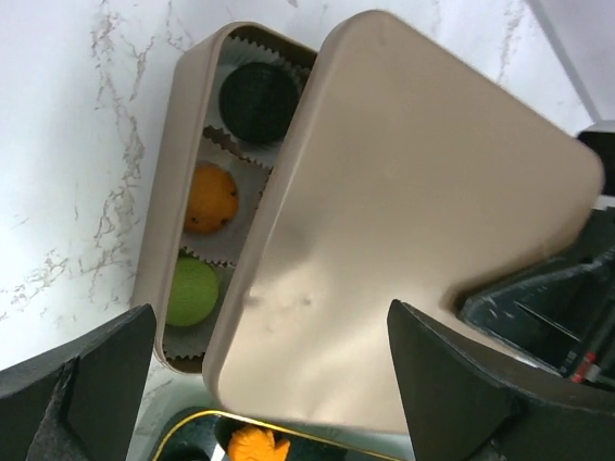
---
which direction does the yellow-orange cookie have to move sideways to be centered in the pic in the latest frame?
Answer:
right
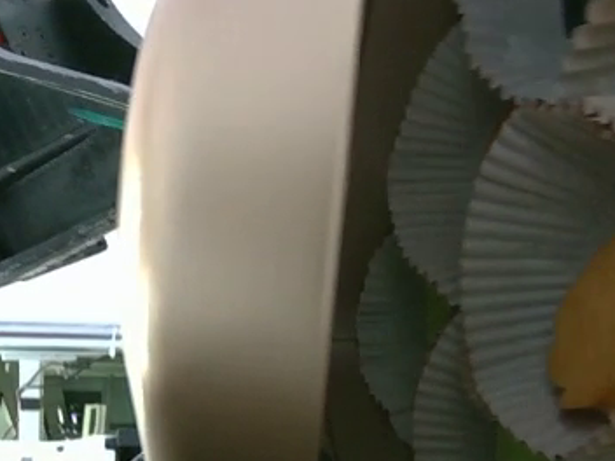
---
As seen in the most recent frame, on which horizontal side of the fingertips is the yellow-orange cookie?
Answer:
right
